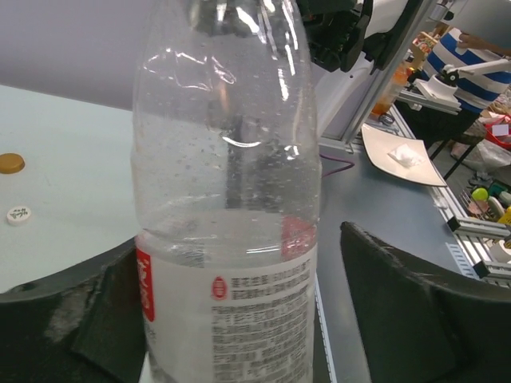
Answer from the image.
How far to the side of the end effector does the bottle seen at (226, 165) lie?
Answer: left by 7 mm
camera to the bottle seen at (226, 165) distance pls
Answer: 85 mm
